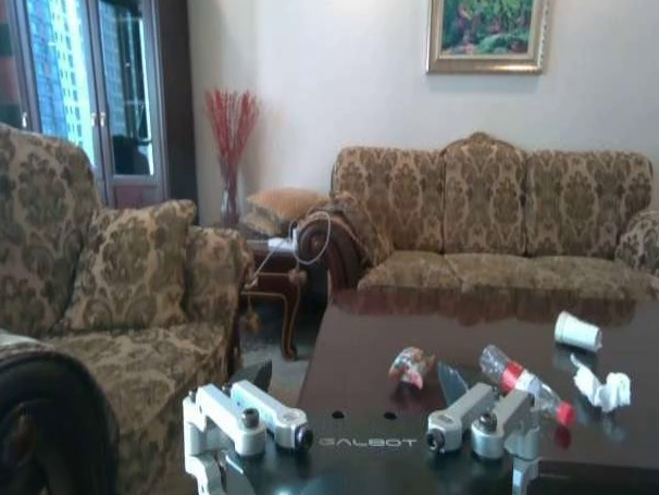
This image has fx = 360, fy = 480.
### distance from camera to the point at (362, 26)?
2.62 m

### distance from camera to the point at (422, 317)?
1.22 m

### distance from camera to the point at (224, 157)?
2.66 m

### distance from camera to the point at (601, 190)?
2.22 m

